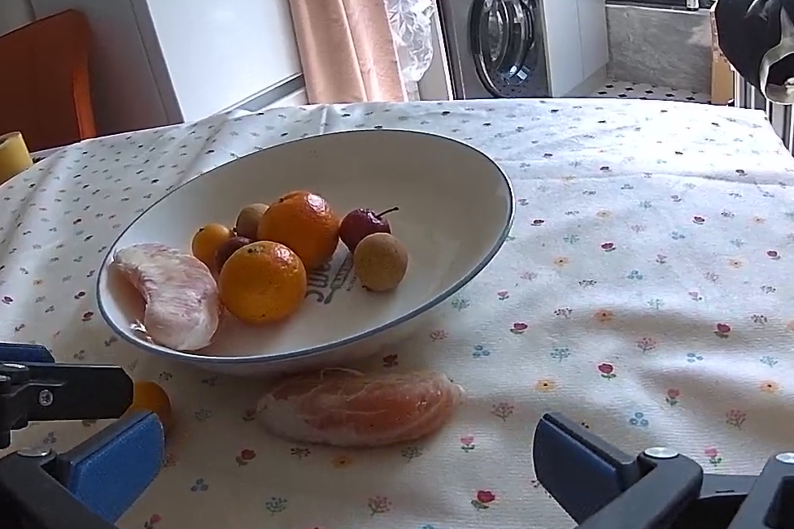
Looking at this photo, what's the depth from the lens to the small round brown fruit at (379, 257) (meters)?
Around 0.276 m

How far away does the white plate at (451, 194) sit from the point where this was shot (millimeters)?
Around 309 mm

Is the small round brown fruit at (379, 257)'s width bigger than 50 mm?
No

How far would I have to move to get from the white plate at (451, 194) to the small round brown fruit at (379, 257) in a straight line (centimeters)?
Around 6.1 cm

